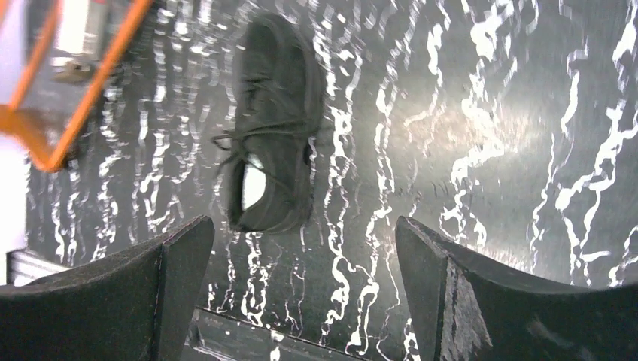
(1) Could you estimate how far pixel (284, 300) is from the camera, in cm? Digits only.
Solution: 47.5
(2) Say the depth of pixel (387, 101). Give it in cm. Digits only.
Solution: 40.5
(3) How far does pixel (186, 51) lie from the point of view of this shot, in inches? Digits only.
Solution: 20.3
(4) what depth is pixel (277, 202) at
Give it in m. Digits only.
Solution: 0.382
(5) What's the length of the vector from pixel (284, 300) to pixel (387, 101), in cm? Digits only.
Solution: 31.3
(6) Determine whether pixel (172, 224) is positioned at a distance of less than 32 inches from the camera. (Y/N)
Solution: Y
